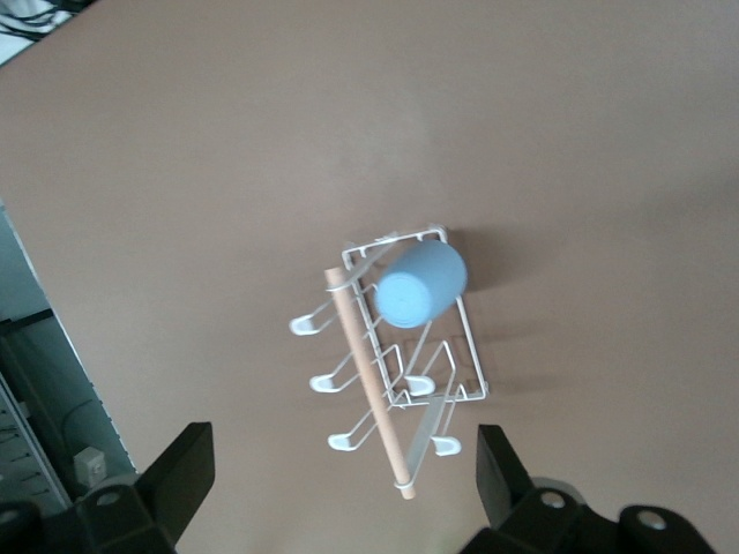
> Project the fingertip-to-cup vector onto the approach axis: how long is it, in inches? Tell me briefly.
9.2 inches ahead.
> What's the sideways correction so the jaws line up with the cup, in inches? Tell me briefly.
That's 2.0 inches right.
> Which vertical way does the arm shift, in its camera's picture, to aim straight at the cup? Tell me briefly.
Go up.
